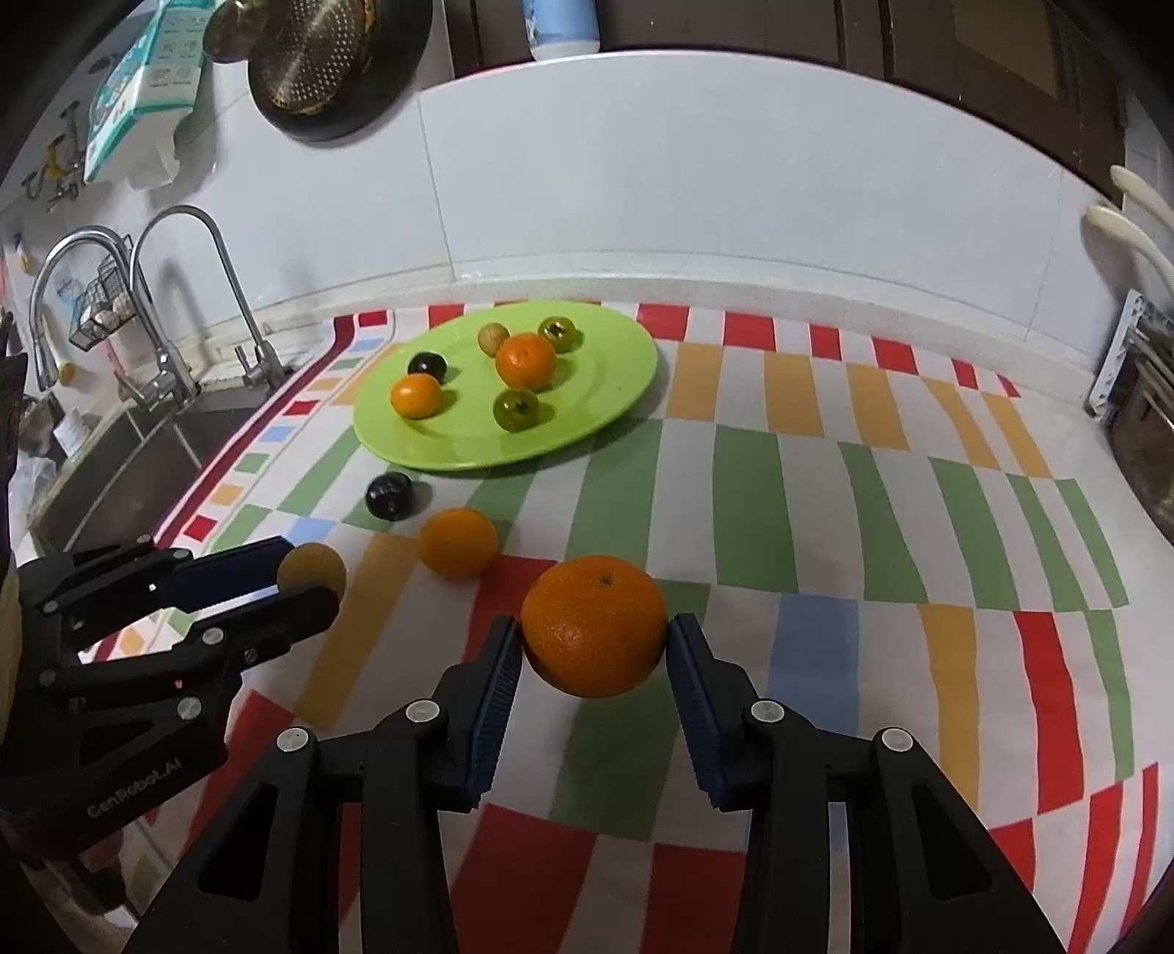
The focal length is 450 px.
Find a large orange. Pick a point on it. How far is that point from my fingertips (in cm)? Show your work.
Where the fingertips would meet: pixel (598, 629), depth ≈ 12.9 cm
Large orange: pixel (593, 614), depth ≈ 10.8 cm
Ahead = object depth − fingertip depth = 10.8 − 12.9 = -2.1 cm
Right of the fingertips ≈ -0.1 cm
Down from the fingertips ≈ -1.0 cm
Distance = √(ahead² + right² + down²) = √((-2.1)² + (-0.1)² + (-1.0)²) = 2.3 cm
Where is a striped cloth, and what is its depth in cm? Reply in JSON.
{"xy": [866, 525], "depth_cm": 20.5}
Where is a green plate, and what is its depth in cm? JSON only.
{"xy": [609, 369], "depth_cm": 29.8}
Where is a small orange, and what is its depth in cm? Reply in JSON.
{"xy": [527, 359], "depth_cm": 27.7}
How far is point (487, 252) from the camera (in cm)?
36.9
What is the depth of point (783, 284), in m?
0.325
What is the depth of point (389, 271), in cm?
39.6
